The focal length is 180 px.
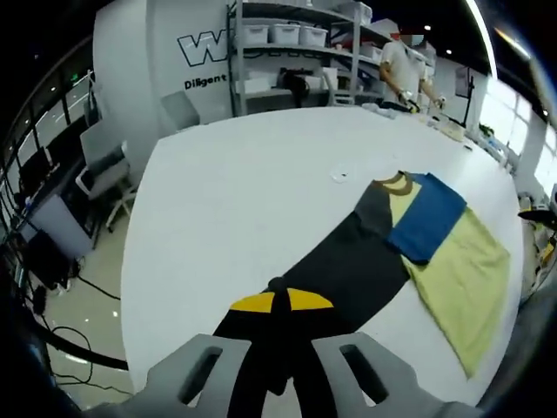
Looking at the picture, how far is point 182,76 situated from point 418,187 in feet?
8.147

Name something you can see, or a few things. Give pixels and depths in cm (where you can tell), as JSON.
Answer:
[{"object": "office chair", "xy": [104, 165]}, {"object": "table", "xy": [235, 200], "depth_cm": 34.0}, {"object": "garment", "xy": [461, 287]}]

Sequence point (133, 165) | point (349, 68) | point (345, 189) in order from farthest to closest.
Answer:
1. point (349, 68)
2. point (133, 165)
3. point (345, 189)

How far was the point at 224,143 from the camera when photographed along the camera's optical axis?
0.538 m

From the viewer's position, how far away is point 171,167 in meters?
0.451

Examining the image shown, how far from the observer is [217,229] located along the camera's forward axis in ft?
0.950

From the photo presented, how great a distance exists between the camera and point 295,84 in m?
1.772

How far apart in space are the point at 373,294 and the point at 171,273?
28.6 centimetres

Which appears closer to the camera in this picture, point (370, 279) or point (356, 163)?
point (370, 279)

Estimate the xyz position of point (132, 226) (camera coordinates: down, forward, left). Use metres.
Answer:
(0.038, 0.290, 0.311)

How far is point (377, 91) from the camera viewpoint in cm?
261.0

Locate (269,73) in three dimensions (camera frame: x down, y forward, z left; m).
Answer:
(-1.606, 1.769, 0.153)

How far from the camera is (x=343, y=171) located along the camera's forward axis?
41.0 cm

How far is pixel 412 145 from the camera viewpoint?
1.865 feet

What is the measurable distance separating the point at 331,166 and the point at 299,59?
104.14 inches

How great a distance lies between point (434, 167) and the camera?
45.4 cm

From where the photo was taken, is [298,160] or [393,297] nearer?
[393,297]

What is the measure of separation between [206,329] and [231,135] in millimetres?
582
